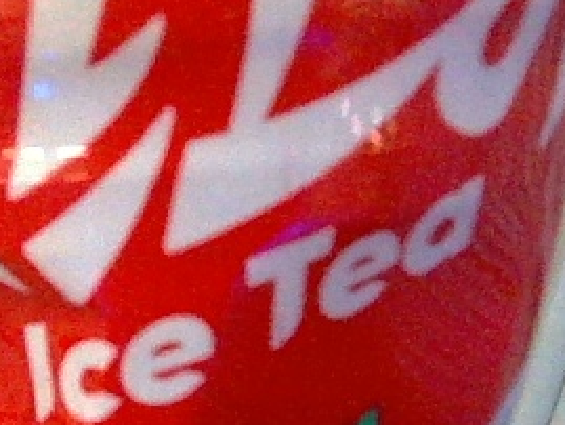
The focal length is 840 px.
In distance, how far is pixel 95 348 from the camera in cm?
5.7

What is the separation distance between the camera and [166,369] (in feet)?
0.188

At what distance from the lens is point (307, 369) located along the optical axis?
0.196 ft

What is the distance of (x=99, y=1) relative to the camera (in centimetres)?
5.3

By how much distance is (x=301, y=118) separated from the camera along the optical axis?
5.6 cm

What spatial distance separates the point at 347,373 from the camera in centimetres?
6.1

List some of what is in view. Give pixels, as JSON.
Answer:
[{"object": "red-labelled plastic drink bottle", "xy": [177, 209]}]

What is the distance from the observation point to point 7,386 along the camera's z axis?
59 millimetres
